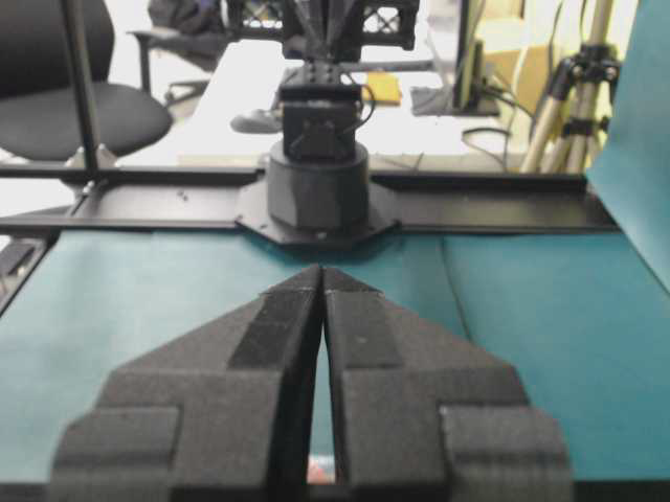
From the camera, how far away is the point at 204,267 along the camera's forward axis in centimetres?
70.6

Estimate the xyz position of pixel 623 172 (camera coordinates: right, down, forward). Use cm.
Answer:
(32.9, -10.1, 76.6)

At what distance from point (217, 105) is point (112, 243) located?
62.0 cm

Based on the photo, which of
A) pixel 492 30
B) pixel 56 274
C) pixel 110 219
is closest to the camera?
pixel 56 274

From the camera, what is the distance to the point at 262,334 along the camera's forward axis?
0.345 feet

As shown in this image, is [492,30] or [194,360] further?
[492,30]

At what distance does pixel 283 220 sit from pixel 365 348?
2.109ft

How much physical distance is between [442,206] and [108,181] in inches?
16.77

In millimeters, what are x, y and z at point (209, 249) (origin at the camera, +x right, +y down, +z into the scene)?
(-131, -13, 737)

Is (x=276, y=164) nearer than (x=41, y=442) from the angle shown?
No

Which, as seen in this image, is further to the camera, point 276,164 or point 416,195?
point 416,195

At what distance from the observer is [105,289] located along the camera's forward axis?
2.166 feet

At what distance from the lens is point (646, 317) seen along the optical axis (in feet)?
2.116

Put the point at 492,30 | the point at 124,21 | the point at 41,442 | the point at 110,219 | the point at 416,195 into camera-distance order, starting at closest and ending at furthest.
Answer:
1. the point at 41,442
2. the point at 110,219
3. the point at 416,195
4. the point at 492,30
5. the point at 124,21

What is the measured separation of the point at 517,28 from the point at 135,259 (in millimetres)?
1322

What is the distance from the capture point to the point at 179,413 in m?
0.080

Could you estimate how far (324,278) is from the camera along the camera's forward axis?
0.142 m

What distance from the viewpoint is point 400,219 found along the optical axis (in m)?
0.770

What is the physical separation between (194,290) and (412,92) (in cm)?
87.4

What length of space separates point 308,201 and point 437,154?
0.485 m

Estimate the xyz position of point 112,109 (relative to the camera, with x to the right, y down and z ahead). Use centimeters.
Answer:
(-59.3, -41.4, 184.8)

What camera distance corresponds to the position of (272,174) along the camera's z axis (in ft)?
2.333

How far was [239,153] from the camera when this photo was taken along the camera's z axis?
1088 mm
